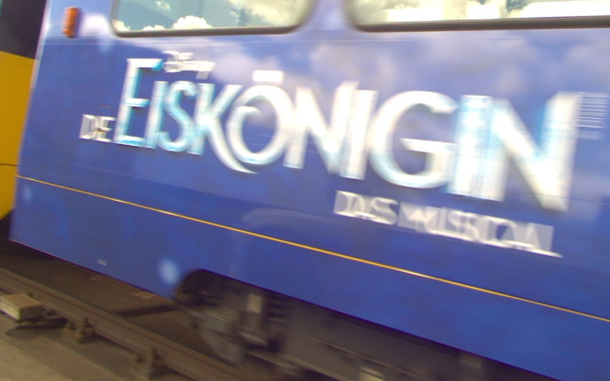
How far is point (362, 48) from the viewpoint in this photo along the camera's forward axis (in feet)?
7.01

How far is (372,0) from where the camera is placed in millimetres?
2031

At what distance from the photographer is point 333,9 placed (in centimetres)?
255

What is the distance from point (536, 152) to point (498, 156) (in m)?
0.14

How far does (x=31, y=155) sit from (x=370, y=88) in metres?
2.50

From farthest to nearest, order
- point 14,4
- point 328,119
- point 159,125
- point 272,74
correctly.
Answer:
point 14,4, point 159,125, point 272,74, point 328,119

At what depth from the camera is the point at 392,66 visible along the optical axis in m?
2.05

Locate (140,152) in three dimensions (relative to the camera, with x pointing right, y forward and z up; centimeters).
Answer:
(-88, 290, 20)

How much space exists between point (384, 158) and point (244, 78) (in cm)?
87

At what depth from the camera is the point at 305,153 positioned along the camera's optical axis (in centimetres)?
228

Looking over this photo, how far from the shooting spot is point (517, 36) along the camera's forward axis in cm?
176

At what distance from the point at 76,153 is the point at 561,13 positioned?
2774 mm

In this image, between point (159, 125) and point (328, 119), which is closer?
point (328, 119)

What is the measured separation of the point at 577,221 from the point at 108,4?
3251 mm

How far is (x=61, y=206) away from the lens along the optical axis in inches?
132

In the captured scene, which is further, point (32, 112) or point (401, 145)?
point (32, 112)

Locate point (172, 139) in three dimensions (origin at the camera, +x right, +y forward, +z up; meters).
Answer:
(-0.68, 2.76, 0.25)

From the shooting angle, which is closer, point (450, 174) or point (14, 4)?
point (450, 174)

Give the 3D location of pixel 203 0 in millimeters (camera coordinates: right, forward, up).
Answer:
(-530, 2786, 973)

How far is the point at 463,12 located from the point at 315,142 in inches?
31.2

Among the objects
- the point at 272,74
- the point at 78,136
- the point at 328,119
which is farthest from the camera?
the point at 78,136

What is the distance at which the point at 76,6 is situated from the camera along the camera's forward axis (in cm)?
346

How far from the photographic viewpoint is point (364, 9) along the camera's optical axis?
217cm
